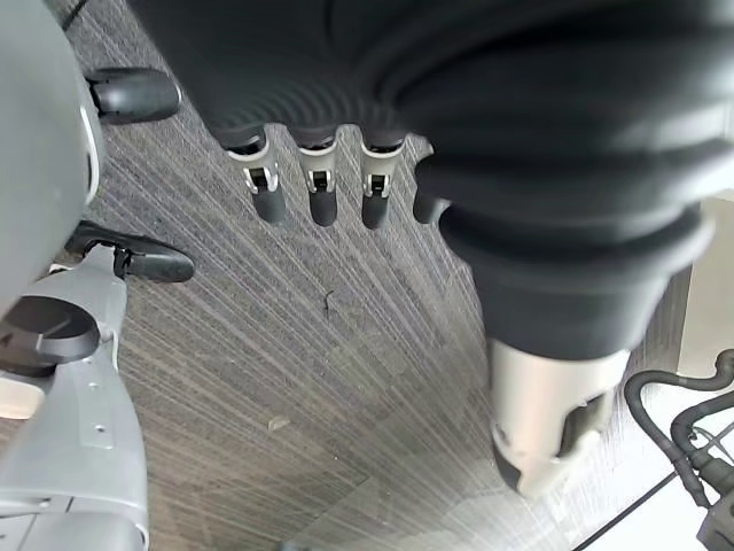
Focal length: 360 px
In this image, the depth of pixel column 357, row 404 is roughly 104.0 cm.
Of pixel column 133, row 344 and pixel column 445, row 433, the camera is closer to pixel column 133, row 344.
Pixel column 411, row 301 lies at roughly 92.5 cm from the camera.
